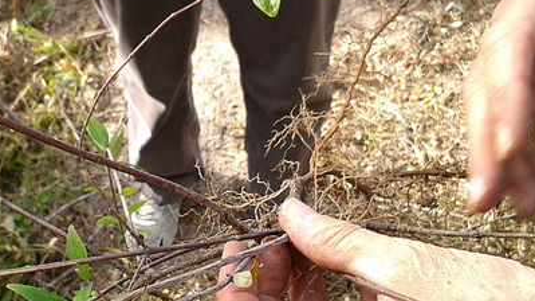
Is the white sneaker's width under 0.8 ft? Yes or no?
Yes
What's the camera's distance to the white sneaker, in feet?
4.8
